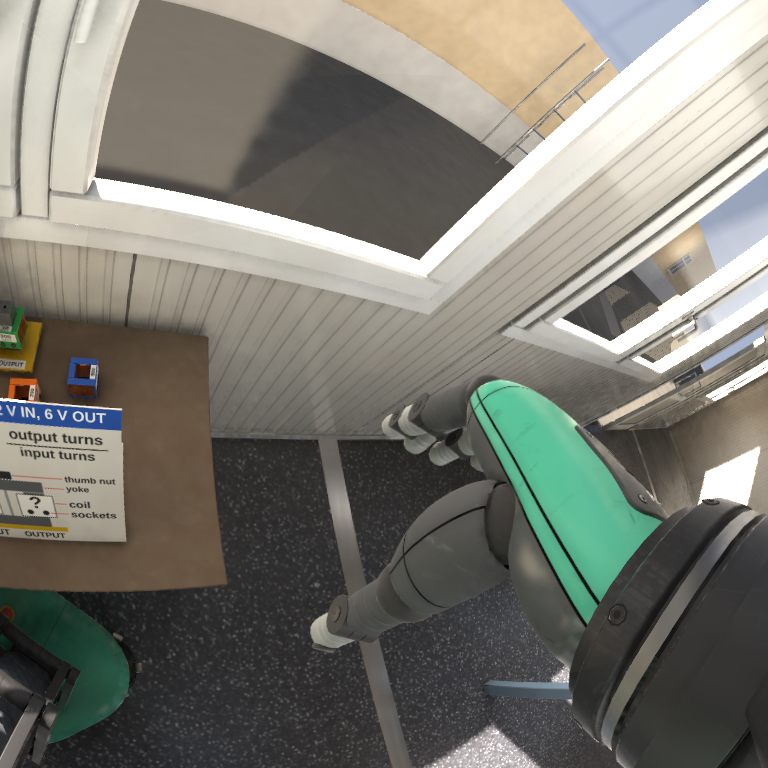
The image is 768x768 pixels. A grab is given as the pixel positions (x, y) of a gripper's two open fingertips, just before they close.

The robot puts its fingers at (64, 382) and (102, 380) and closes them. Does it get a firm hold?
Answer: Yes

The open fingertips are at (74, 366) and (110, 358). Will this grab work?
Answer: No

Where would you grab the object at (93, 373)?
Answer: [[65, 377], [101, 380]]

